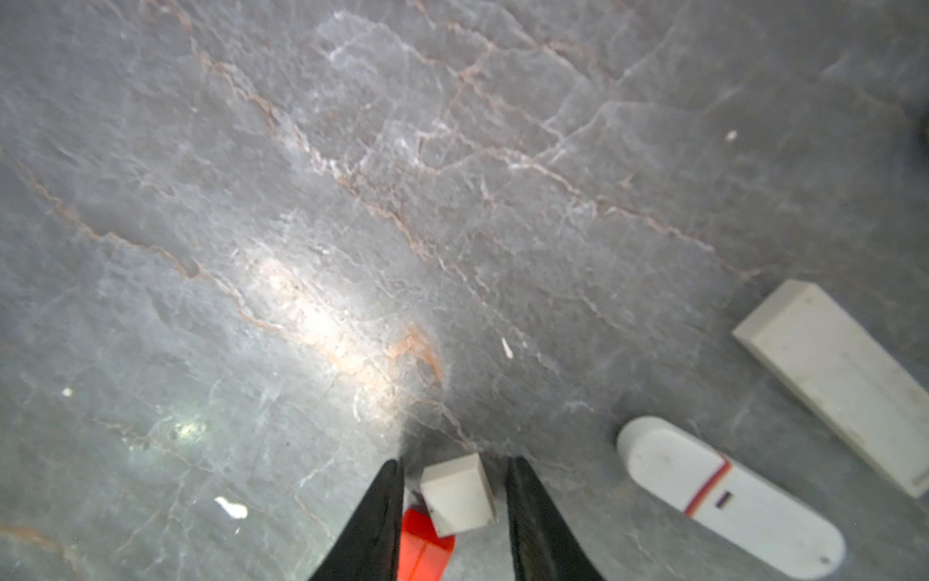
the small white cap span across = 0.019 m
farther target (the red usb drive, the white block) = the red usb drive
